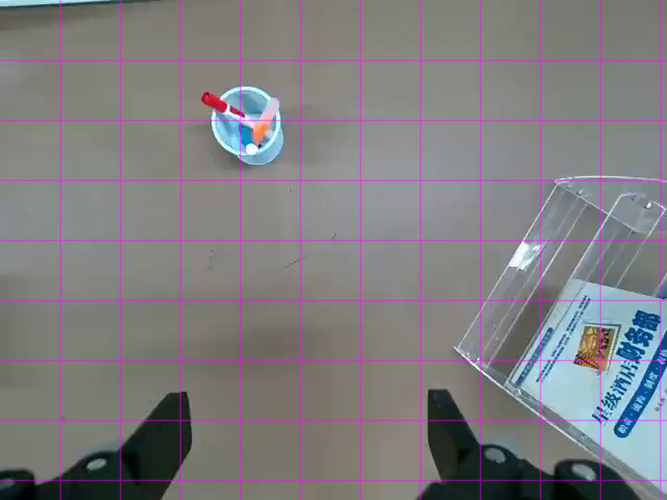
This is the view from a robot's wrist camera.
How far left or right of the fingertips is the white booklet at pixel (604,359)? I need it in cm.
31.9 cm right.
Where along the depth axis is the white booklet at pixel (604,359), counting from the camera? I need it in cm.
Its depth is about 46.2 cm.
